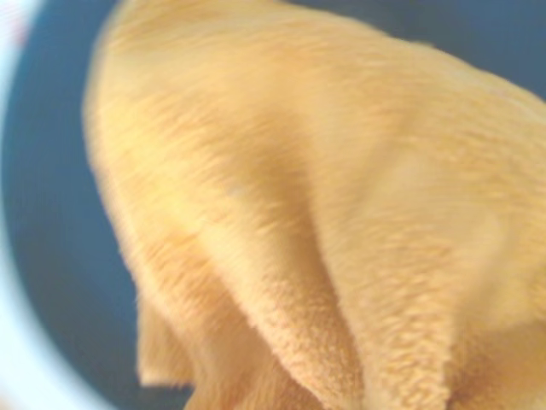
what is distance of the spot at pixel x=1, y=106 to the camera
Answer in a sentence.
It's about 0.172 meters away.

